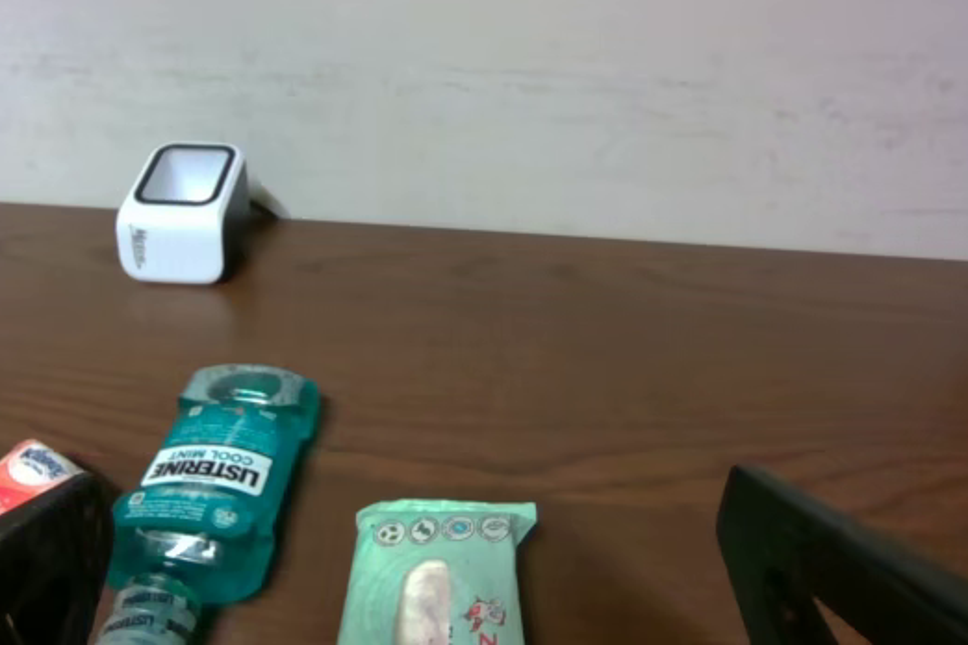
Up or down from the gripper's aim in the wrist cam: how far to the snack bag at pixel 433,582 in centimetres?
down by 12 centimetres
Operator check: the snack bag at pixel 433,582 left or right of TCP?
right
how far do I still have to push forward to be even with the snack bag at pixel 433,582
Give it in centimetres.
10 centimetres
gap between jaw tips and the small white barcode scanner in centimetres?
44 centimetres
